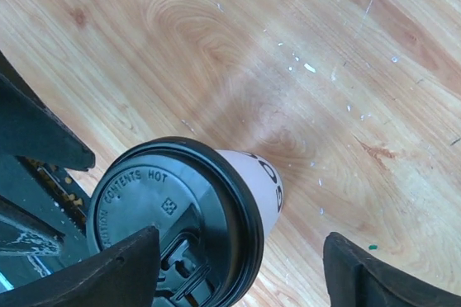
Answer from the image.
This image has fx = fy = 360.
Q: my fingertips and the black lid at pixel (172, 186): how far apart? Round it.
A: 4 cm
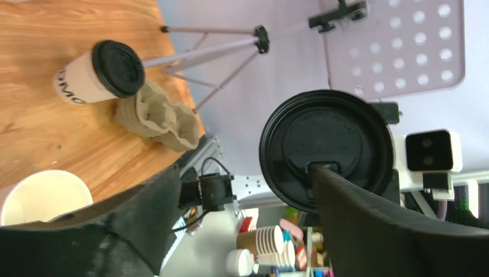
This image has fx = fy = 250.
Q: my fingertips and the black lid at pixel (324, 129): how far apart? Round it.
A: 8 cm
